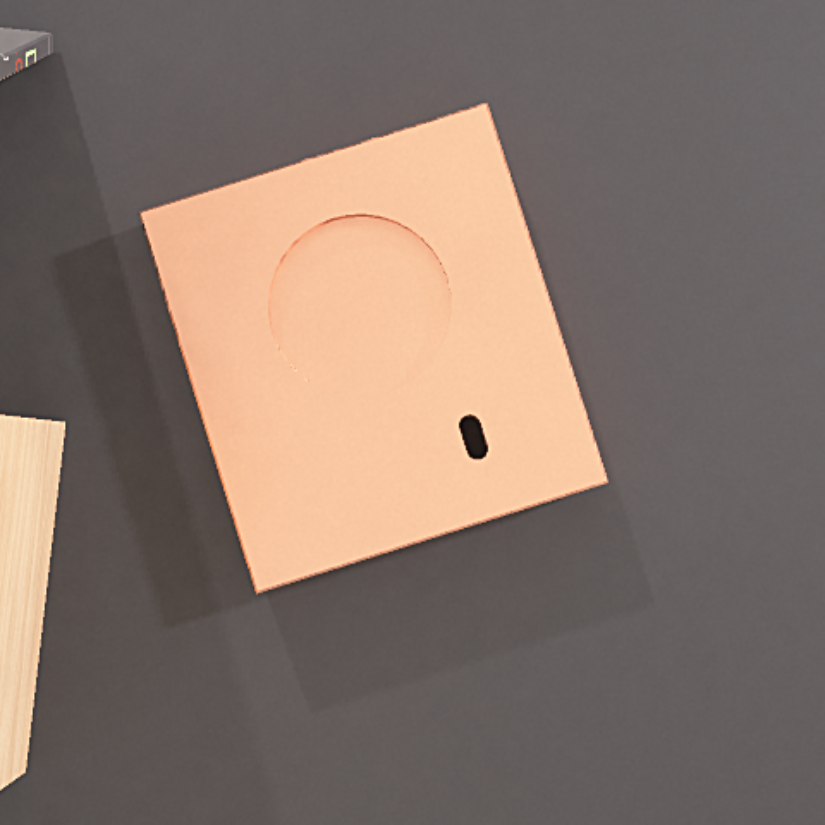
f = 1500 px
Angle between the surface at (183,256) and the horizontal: 0°
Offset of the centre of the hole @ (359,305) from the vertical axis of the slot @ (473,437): 1.4 inches
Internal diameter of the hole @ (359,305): 1.4 inches
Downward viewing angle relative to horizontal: 87°
